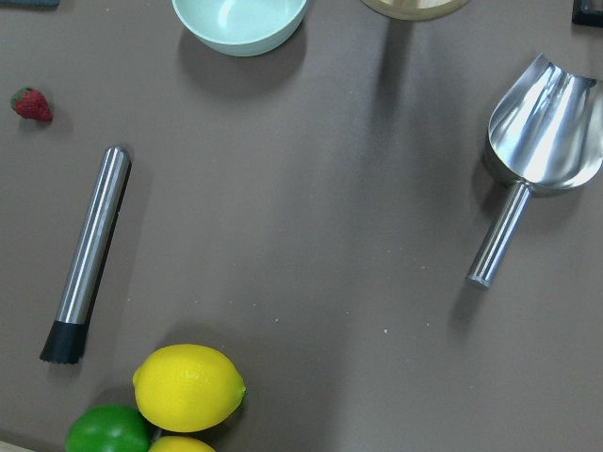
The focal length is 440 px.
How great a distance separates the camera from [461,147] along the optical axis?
0.409 m

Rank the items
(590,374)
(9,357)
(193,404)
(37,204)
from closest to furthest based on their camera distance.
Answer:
1. (193,404)
2. (590,374)
3. (9,357)
4. (37,204)

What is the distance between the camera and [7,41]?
0.483 meters

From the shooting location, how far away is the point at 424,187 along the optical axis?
1.326 feet

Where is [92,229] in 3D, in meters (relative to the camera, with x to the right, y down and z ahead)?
(-0.196, 0.004, 0.406)

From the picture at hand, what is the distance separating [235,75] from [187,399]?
1.015 ft

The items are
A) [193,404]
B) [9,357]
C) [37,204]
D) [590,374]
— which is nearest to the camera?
[193,404]

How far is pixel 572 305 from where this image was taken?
37.1 cm

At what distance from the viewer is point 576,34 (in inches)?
16.58

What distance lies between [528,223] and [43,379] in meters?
0.464

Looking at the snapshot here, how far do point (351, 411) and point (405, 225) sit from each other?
0.170 m

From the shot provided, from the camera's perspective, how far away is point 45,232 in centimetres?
43.2

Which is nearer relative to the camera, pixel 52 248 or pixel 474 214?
pixel 474 214

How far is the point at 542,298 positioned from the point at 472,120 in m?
0.174

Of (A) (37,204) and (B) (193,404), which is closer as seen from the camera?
(B) (193,404)

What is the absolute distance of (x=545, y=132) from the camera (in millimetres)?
382

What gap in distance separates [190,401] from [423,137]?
30.7 cm

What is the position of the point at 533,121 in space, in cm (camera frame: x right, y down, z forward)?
(20.4, -9.1, 38.4)

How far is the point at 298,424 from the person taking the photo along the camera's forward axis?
373 mm

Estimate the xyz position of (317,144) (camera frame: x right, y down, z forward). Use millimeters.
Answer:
(15, -78, 423)

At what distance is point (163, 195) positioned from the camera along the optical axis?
1.402 feet

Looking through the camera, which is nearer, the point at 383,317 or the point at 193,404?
the point at 193,404

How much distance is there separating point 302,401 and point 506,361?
17.6cm
